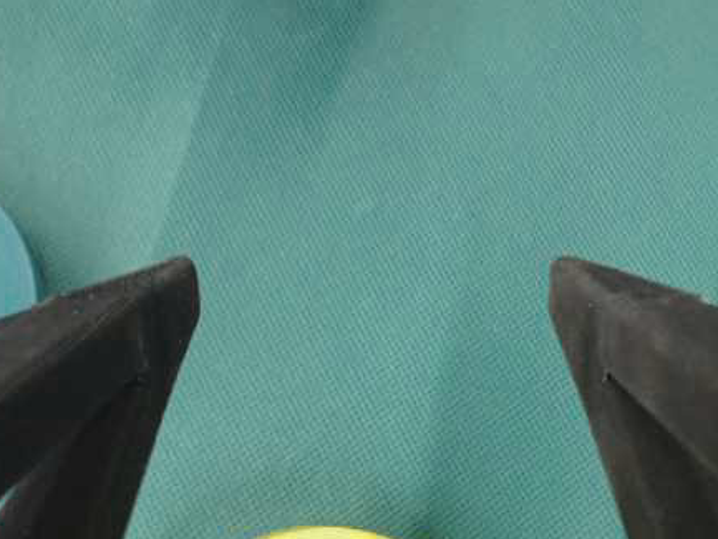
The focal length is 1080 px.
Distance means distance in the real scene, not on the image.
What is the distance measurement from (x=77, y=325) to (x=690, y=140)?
196 millimetres

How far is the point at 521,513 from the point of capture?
9.68 inches

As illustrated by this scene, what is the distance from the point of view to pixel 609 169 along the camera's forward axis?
0.878 ft

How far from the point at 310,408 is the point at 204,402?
0.024m

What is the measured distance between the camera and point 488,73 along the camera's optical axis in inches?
10.59

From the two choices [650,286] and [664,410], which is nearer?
[664,410]

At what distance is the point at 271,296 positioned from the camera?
24.9 cm

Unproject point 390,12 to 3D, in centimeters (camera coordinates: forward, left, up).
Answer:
(26.9, -0.8, 6.4)

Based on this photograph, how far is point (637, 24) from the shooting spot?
278 mm

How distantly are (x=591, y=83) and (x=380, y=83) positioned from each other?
0.054m

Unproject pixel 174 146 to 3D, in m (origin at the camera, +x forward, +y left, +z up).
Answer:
(0.254, 0.043, 0.029)

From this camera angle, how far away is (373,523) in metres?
0.241

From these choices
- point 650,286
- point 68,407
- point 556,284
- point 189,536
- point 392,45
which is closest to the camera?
point 68,407

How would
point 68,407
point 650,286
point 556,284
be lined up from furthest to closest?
1. point 556,284
2. point 650,286
3. point 68,407

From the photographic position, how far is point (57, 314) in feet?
0.404

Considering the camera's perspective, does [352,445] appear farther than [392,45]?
No

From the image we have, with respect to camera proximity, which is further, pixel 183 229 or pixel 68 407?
pixel 183 229

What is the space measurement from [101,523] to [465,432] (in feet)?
0.446

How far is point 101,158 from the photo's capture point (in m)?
0.251

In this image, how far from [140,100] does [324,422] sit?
0.087 meters

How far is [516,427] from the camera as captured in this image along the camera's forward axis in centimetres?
25.0

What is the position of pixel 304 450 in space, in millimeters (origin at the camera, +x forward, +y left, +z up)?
(242, 12, -40)

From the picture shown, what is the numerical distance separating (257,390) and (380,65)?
0.085m
